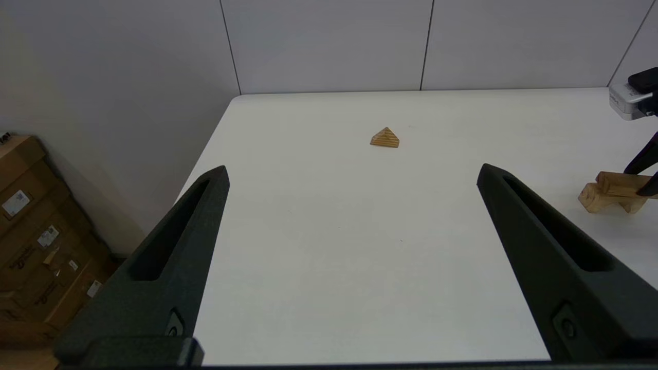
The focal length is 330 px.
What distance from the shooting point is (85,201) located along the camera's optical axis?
103.4 cm

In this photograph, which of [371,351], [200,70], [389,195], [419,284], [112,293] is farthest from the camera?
[200,70]

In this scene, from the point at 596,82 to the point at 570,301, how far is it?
2.833 feet

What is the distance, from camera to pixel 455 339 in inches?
12.43

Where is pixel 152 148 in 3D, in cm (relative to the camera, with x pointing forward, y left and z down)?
(86.1, 47.4, -10.8)

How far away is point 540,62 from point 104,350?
0.840 meters

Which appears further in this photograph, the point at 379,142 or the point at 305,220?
the point at 379,142

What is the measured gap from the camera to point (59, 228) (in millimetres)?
990

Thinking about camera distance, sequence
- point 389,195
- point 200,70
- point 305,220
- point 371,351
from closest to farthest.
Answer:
1. point 371,351
2. point 305,220
3. point 389,195
4. point 200,70

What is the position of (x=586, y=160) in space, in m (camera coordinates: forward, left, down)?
(0.526, -0.405, -0.047)

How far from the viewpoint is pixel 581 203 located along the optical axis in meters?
0.450

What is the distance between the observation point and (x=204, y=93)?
74.7 centimetres

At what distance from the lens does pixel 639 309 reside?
0.063 meters

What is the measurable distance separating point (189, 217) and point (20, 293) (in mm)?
1147

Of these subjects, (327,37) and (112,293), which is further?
(327,37)

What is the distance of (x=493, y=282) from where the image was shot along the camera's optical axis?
1.191ft

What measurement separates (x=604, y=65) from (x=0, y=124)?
1.439m

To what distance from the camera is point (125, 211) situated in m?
1.047

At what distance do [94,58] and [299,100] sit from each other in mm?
453

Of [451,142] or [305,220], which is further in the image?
[451,142]

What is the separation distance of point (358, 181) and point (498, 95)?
0.418 meters

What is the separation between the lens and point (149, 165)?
0.901 m

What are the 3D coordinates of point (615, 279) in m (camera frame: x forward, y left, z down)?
(0.070, -0.060, 0.019)
